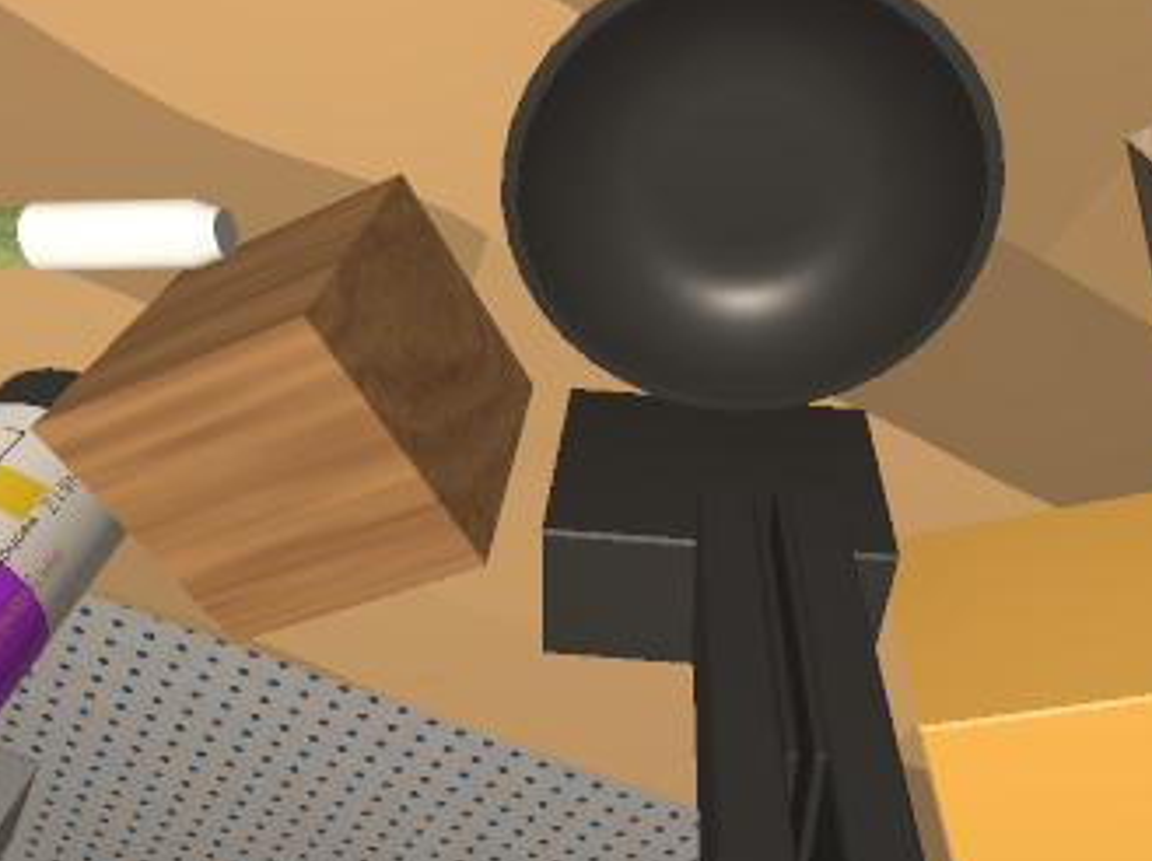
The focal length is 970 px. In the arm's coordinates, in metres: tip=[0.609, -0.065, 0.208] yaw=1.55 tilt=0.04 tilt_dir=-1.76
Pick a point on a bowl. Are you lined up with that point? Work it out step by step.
Bowl: pixel (754, 180)
Going straight down, the gripper lands at: (731, 116)
Error right in the picture ~ 0.005 m
Error up in the picture ~ -0.013 m
Picture right, in the arm's axes = (cos(yaw), sin(yaw)) = (cos(1.55), sin(1.55)) = (0.021, 1.000)
Picture up, in the arm's axes = (-sin(yaw), cos(yaw)) = (-1.000, 0.021)
Move = error right * picture right + error up * picture up = 0.005 * (0.021, 1.000) + (-0.013) * (-1.000, 0.021) = (0.013, 0.005) m
Target = tip + move = (0.609, -0.065) + (0.013, 0.005) = (0.622, -0.060) m
Distance to move = sqrt(0.013**2 + 0.005**2) = 0.014 m
Lined up (within 0.02 m)? 0.014 < 0.02, so yes
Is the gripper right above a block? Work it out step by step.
Block: pixel (306, 418)
Going straight down, the gripper lands at: (731, 116)
Error right in the picture ~ -0.071 m
Error up in the picture ~ -0.035 m
Picture right, in the arm's axes = (cos(yaw), sin(yaw)) = (cos(1.55), sin(1.55)) = (0.021, 1.000)
Picture up, in the arm's axes = (-sin(yaw), cos(yaw)) = (-1.000, 0.021)
Move = error right * picture right + error up * picture up = -0.071 * (0.021, 1.000) + (-0.035) * (-1.000, 0.021) = (0.034, -0.072) m
Target = tip + move = (0.609, -0.065) + (0.034, -0.072) = (0.643, -0.137) m
Distance to move = sqrt(0.034**2 + (-0.072)**2) = 0.080 m
Lined up (within 0.02 m)? 0.080 >= 0.02, so no
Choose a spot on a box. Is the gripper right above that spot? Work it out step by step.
Box: pixel (649, 512)
Going straight down, the gripper lands at: (731, 116)
Error right in the picture ~ -0.014 m
Error up in the picture ~ -0.070 m
Picture right, in the arm's axes = (cos(yaw), sin(yaw)) = (cos(1.55), sin(1.55)) = (0.021, 1.000)
Picture up, in the arm's axes = (-sin(yaw), cos(yaw)) = (-1.000, 0.021)
Move = error right * picture right + error up * picture up = -0.014 * (0.021, 1.000) + (-0.070) * (-1.000, 0.021) = (0.070, -0.015) m
Target = tip + move = (0.609, -0.065) + (0.070, -0.015) = (0.679, -0.080) m
Distance to move = sqrt(0.070**2 + (-0.015)**2) = 0.072 m
Lined up (within 0.02 m)? 0.072 >= 0.02, so no
